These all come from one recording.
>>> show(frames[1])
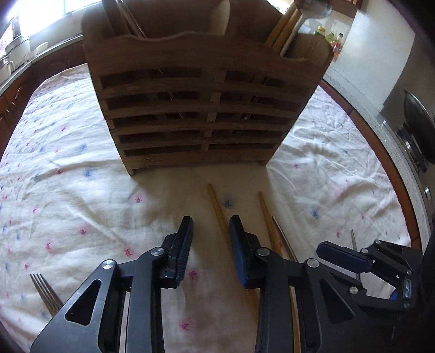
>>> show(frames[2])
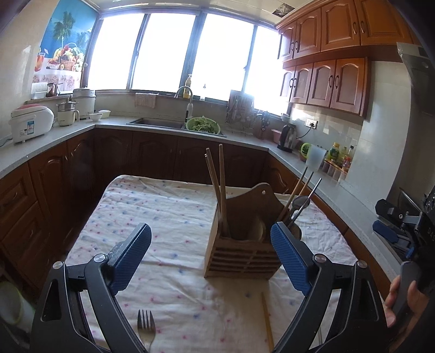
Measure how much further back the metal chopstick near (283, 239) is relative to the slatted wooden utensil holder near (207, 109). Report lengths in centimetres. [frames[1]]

3.1 centimetres.

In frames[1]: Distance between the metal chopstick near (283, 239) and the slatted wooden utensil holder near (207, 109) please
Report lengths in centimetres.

I get 12.2 centimetres.

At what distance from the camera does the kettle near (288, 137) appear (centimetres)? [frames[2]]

The camera is 129.6 centimetres from the kettle near (288, 137).

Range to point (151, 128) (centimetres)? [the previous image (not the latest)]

The depth is 10.3 centimetres.

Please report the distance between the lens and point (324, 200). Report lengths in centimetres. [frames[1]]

Maybe 16.0 centimetres.

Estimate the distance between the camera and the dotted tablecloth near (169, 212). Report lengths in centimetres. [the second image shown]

The depth is 43.6 centimetres.

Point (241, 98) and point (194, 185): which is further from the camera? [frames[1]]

Farther: point (194, 185)

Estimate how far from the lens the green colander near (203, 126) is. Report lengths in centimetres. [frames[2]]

Looks like 142.1 centimetres.

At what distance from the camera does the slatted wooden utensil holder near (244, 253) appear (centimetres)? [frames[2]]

The slatted wooden utensil holder near (244, 253) sits about 24.7 centimetres away.

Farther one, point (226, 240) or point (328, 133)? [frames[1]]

The more distant is point (328, 133).

